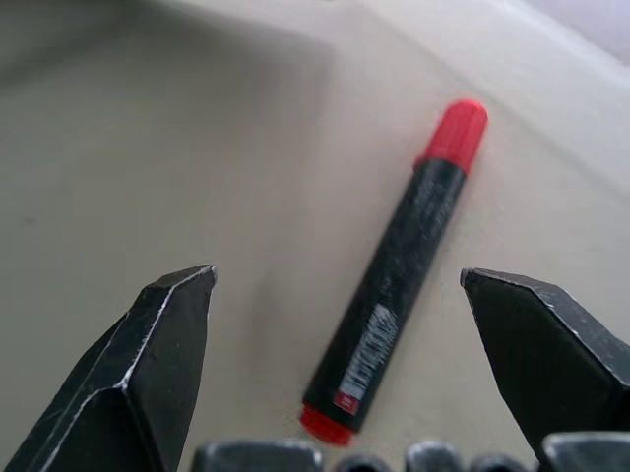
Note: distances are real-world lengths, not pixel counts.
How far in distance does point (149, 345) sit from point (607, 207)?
192mm

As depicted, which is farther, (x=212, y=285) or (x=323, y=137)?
(x=323, y=137)

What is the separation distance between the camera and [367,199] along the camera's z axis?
152mm

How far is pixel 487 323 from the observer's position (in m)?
0.090

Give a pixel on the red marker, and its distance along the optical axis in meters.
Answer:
(399, 276), 0.129 meters

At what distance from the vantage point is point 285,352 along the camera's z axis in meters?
0.121

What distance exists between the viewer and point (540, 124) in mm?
183

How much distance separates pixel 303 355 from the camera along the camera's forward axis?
12.2 centimetres

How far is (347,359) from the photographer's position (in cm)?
11.6

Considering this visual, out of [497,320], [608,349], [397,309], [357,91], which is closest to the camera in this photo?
[608,349]

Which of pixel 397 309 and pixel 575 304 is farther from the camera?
pixel 397 309

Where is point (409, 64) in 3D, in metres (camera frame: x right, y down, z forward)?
(0.049, -0.084, 0.190)

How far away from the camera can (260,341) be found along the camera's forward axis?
0.396 ft

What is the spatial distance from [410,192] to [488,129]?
6.1 centimetres

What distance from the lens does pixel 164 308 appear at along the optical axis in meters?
0.071

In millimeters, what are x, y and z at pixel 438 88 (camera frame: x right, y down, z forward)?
(61, -70, 185)

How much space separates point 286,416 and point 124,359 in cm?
6.9

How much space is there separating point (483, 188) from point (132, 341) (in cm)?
14.6
